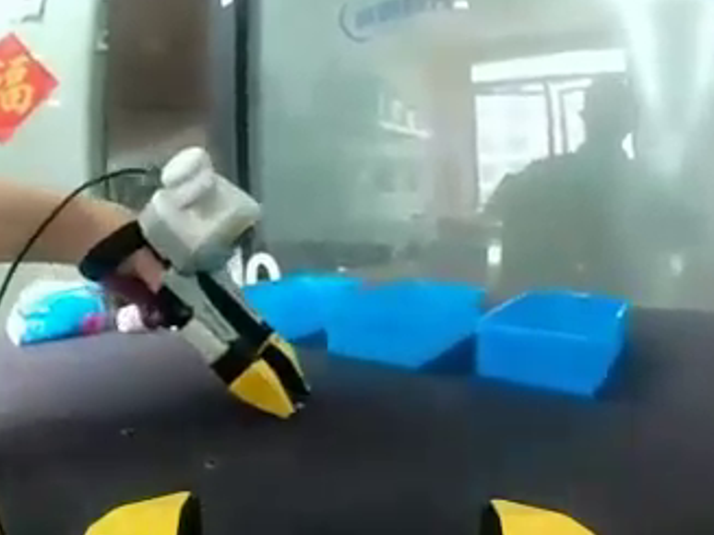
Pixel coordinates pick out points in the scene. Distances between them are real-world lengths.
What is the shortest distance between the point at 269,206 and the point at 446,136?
17.86 inches

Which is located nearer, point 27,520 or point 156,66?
point 27,520

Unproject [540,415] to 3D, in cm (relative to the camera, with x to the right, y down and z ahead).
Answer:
(13.2, 10.5, 30.3)

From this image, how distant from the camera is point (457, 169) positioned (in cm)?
75.0

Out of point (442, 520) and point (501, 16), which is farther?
point (501, 16)

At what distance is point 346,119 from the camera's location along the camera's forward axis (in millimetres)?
871

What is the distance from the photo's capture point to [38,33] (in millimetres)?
1325

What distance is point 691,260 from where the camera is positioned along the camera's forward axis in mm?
540

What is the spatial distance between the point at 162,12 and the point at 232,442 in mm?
1537

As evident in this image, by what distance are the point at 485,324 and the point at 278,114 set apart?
765 millimetres

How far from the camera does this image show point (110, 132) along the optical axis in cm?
159.8

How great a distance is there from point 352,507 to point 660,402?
0.252m

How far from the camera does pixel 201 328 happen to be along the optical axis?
295 millimetres

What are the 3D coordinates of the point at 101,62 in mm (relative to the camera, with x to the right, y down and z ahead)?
(-1030, -848, 1544)

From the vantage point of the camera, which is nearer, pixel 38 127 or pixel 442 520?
pixel 442 520

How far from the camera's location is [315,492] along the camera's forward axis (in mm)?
231

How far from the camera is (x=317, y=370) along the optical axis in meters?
0.430

